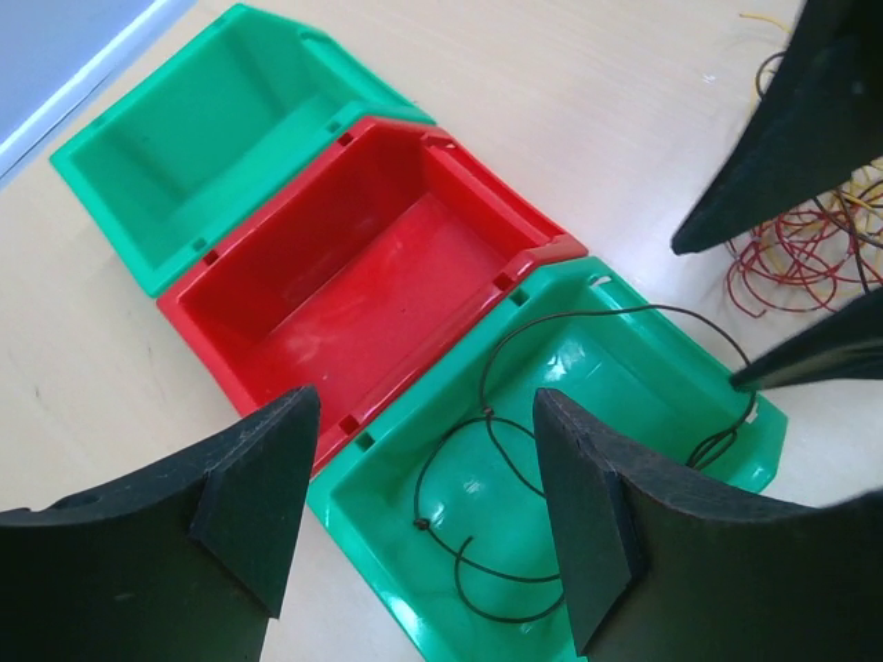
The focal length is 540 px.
| distance, fingertips to the green plastic bin seen at x=228, y=120 (centimetres) | 26.3 |
